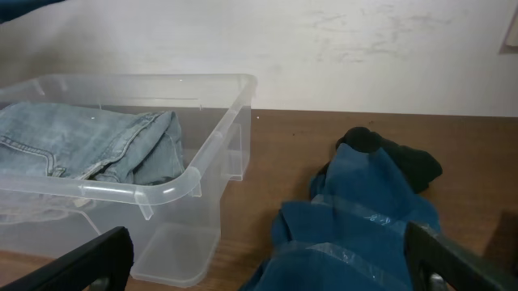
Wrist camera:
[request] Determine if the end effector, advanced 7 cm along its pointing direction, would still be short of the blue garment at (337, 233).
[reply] Yes
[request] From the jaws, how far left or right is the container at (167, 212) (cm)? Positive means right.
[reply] -6.9
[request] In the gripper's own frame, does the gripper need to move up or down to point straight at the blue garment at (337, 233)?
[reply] down
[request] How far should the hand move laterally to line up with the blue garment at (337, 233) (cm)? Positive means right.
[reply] 6.8
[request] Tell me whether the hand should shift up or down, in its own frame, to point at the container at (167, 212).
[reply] down
